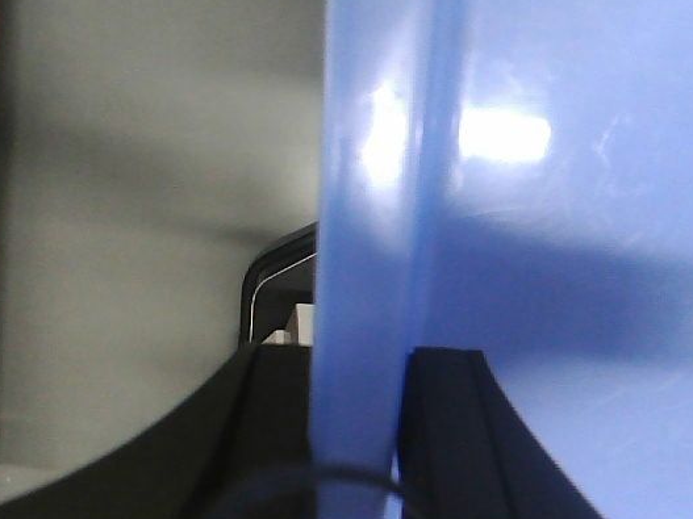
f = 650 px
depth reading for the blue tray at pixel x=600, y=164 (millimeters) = 130
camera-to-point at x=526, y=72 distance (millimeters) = 126
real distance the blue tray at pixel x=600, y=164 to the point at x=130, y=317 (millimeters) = 915
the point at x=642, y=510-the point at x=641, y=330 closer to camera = point at x=641, y=330
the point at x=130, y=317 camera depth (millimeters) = 962
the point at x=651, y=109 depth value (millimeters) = 128
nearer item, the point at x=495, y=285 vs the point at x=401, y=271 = point at x=401, y=271
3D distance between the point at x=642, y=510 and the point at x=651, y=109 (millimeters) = 100
